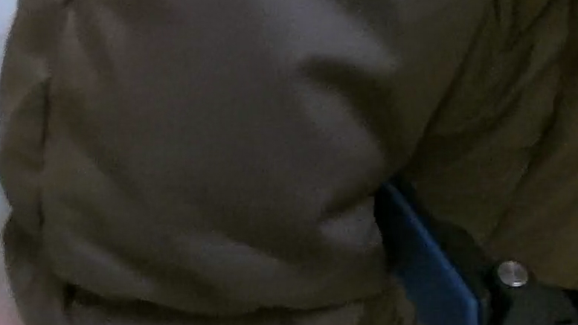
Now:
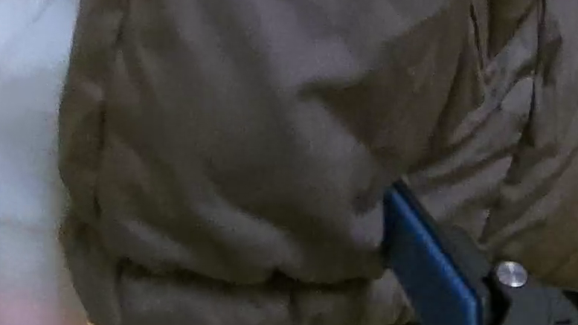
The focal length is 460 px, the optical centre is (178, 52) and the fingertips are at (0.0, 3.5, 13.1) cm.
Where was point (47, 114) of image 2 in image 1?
out of view
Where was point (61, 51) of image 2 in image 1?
[8, 14]
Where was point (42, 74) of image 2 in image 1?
out of view
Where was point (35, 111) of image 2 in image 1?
out of view
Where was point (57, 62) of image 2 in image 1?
[4, 28]
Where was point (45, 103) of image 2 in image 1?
out of view
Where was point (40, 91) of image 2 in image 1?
out of view
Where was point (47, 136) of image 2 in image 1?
out of view
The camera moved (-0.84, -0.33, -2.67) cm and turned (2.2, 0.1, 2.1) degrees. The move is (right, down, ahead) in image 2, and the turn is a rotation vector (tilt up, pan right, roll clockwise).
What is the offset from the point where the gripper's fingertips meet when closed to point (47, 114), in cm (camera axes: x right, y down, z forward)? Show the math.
Same point in image 1: out of view, so can't triangulate
Estimated depth ≈ 15.2 cm
Right of the camera ≈ -4.5 cm
Down from the camera ≈ 2.1 cm
From the fingertips = (right, down, depth) − fingertips = (-4.5, 2.1, 15.2) − (0.0, 3.5, 13.1) = (-4.5, -1.4, 2.1) cm
Would closing now pinch that exact spot? no
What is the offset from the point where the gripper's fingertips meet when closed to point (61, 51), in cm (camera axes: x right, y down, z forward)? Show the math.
Same point in image 1: (8, 14)
Lens distortion: small
Without the rotation = (8, 14) rotated by (-2.2, -0.1, -2.1) degrees = (7, 38)
Shift in x = 7 − 61 = -54 px
Pixels from centre = 7 − 178 = -171 px
Depth = (focal length × move right − pixels from centre × move ahead) / shift = (460 × (-0.84) − (-171) × (-2.67)) / (-54) = (-386.4 − 456.57) / (-54) = -842.97 / (-54) = 15.6 cm
Right of the camera = (x − centre x) × depth / focal length = (61 − 178) × 15.6 / 460 = -4.0 cm
Down from the camera = (y − centre y) × depth / focal length = (51 − 52) × 15.6 / 460 = 0.0 cm
From the fingertips = (right, down, depth) − fingertips = (-4.0, 0.0, 15.6) − (0.0, 3.5, 13.1) = (-4.0, -3.5, 2.5) cm
Would closing now pinch that exact spot? no
